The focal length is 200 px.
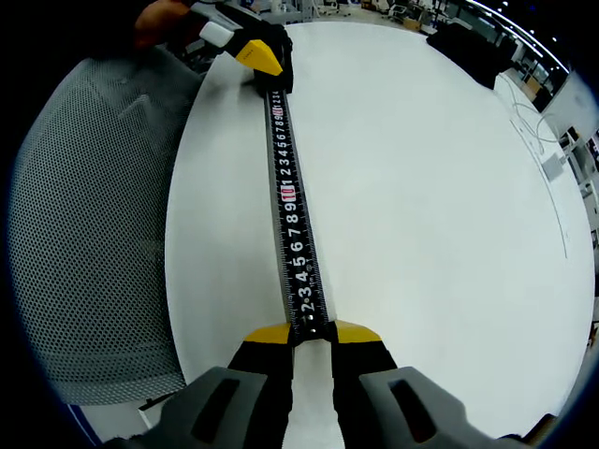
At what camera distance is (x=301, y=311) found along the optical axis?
0.117 m

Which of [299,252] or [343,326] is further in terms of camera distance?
[299,252]

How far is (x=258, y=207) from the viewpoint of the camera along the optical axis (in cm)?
15.5

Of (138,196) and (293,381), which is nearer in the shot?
(293,381)

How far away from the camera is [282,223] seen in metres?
0.135

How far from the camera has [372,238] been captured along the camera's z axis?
144 mm

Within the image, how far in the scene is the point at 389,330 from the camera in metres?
0.123

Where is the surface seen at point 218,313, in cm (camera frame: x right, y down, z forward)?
(-6.8, 6.4, 13.2)

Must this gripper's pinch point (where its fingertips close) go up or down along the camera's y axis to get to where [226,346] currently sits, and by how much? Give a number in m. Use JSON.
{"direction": "down", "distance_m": 0.027}

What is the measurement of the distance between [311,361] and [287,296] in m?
0.054

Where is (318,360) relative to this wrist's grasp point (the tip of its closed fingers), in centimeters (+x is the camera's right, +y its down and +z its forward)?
(0.4, 3.1, -0.6)

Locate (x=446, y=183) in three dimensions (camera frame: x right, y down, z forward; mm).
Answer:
(135, -45, 155)

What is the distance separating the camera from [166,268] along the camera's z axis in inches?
5.65

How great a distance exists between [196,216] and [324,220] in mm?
111

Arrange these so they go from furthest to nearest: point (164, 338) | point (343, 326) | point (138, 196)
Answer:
point (138, 196)
point (164, 338)
point (343, 326)

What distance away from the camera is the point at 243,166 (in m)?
0.168

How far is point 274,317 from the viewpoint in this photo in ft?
0.428

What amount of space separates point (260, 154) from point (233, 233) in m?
0.076

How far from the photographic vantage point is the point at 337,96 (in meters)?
0.192

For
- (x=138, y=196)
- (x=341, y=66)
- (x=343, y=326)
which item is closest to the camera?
(x=343, y=326)

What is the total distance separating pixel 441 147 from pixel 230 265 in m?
0.238

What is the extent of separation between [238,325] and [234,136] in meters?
0.177

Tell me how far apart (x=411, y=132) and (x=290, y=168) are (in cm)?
13.9

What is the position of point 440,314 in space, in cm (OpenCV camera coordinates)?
(10.7, 6.8, 12.3)

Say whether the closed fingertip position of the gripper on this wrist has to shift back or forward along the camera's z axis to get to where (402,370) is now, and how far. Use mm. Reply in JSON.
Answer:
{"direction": "back", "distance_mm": 71}

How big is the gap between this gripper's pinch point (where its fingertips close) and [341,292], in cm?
2.8

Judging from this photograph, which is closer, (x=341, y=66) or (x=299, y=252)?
(x=299, y=252)
